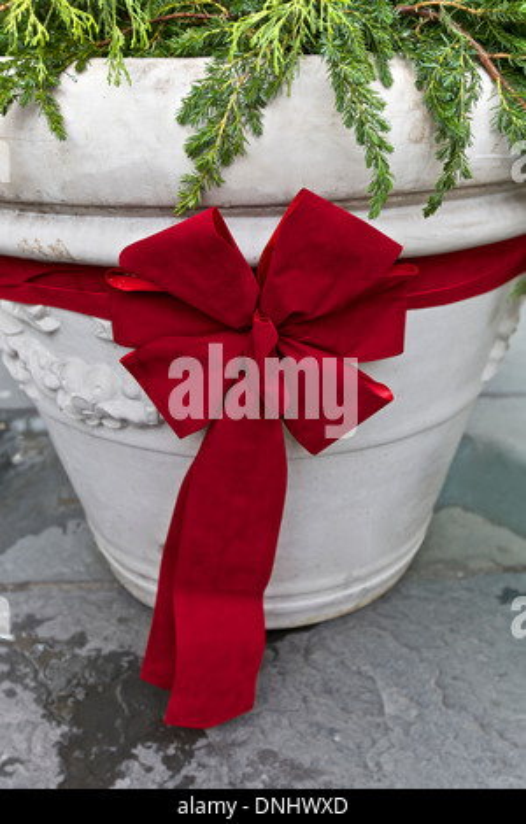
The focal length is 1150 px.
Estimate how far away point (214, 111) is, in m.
0.970
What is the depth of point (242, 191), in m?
0.998
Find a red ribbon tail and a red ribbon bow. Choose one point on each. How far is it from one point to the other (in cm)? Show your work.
Red ribbon tail: at (220, 575), depth: about 117.7 cm
Red ribbon bow: at (246, 453), depth: about 110.8 cm
Difference in the image plane: about 13.1 cm
Depth difference = 117.7 - 110.8 = 6.9 cm
Distance = sqrt(difference in the image plane^2 + depth difference^2) = sqrt(13.1^2 + 6.9^2) = 14.8 cm
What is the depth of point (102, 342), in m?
1.119
